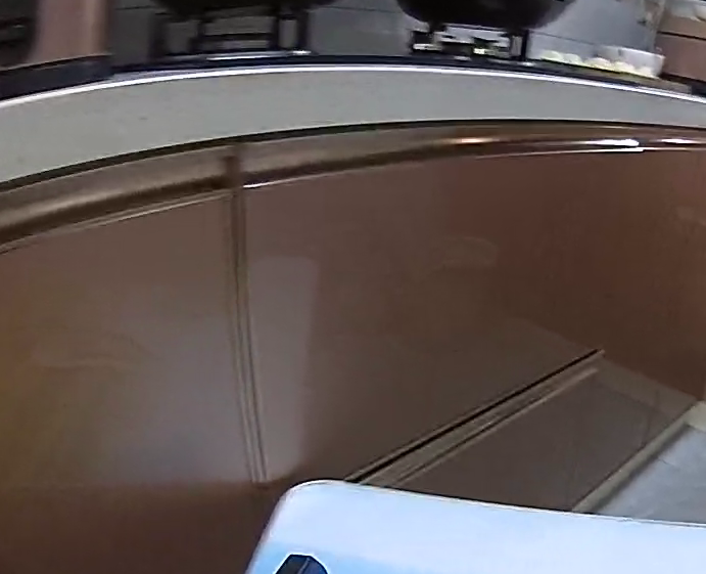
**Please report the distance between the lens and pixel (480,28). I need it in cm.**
90.9 cm.

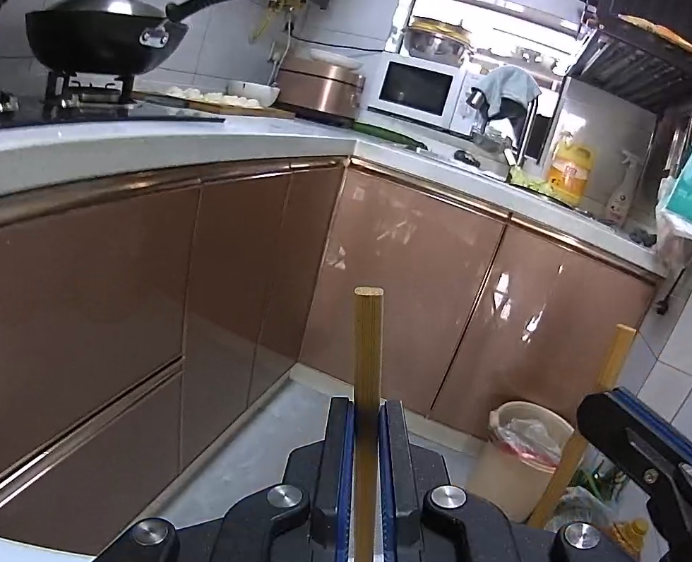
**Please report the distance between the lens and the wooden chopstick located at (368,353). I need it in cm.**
11.3 cm.

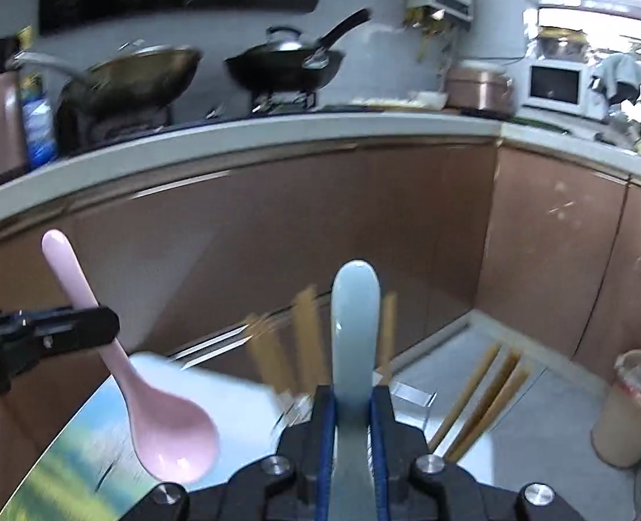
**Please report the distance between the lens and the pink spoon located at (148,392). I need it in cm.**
16.7 cm.

